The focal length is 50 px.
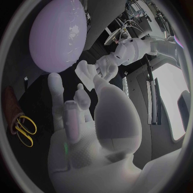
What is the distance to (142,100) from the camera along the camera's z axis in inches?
50.16

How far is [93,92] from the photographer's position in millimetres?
866

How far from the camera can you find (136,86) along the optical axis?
1652mm

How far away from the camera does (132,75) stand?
2118 mm

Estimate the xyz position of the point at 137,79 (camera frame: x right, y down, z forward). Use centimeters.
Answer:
(173.4, -53.6, 176.1)

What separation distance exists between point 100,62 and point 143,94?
1.859m

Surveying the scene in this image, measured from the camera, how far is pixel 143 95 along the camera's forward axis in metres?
1.312

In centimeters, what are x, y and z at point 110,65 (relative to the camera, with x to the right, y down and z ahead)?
(7.1, -11.0, 22.3)

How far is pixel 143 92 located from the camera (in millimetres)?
1352

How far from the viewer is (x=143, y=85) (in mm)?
1460

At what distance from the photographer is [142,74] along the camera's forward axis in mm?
1687

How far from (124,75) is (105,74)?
109.00 inches

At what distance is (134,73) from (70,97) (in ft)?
9.006
